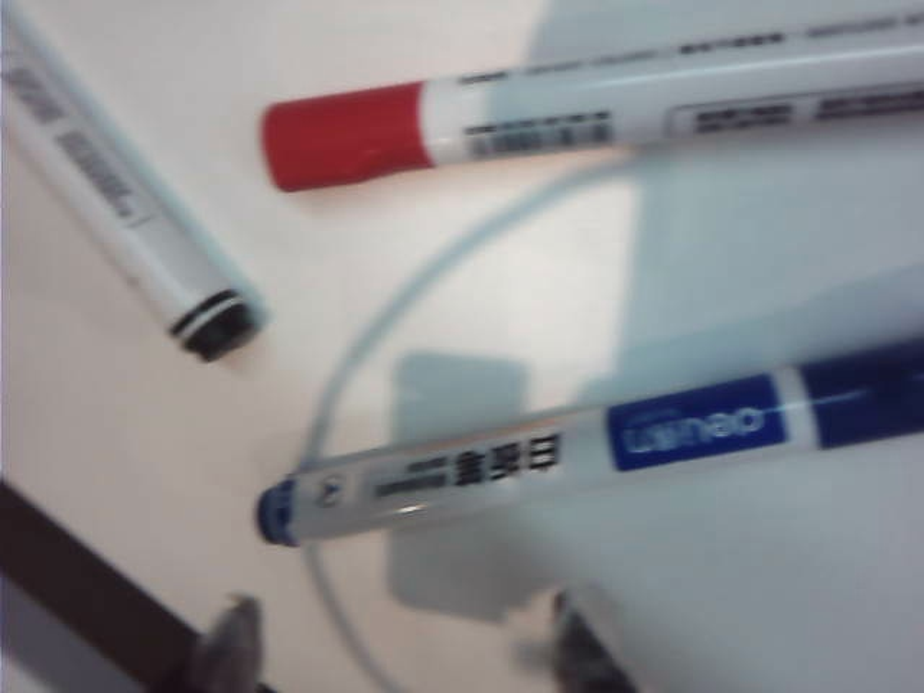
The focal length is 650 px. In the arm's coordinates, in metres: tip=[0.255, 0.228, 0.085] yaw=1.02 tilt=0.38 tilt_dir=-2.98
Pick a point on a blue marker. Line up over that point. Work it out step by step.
Blue marker: at (578, 462)
Going straight down, the gripper lands at: (473, 490)
Error right in the picture ≈ 0.019 m
Error up in the picture ≈ 0.008 m
Picture right, in the arm's axes = (cos(yaw), sin(yaw)) = (cos(1.02), sin(1.02)) = (0.523, 0.852)
Picture up, in the arm's axes = (-sin(yaw), cos(yaw)) = (-0.852, 0.523)
Move = error right * picture right + error up * picture up = 0.019 * (0.523, 0.852) + 0.008 * (-0.852, 0.523) = (0.003, 0.020) m
Goal = tip + move = (0.255, 0.228) + (0.003, 0.020) = (0.258, 0.248) m
Distance to move = sqrt(0.003^2 + 0.020^2) = 0.02022 m
Already lined up (within 0.02 m)? 0.02022 >= 0.02, so no
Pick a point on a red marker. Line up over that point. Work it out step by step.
Red marker: at (578, 121)
Going straight down, the gripper lands at: (473, 490)
Error right in the picture ≈ 0.016 m
Error up in the picture ≈ 0.069 m
Picture right, in the arm's axes = (cos(yaw), sin(yaw)) = (cos(1.02), sin(1.02)) = (0.523, 0.852)
Picture up, in the arm's axes = (-sin(yaw), cos(yaw)) = (-0.852, 0.523)
Move = error right * picture right + error up * picture up = 0.016 * (0.523, 0.852) + 0.069 * (-0.852, 0.523) = (-0.050, 0.050) m
Goal = tip + move = (0.255, 0.228) + (-0.050, 0.050) = (0.205, 0.278) m
Distance to move = sqrt((-0.050)^2 + 0.050^2) = 0.071 m
Already lined up (within 0.02 m)? 0.071 >= 0.02, so no
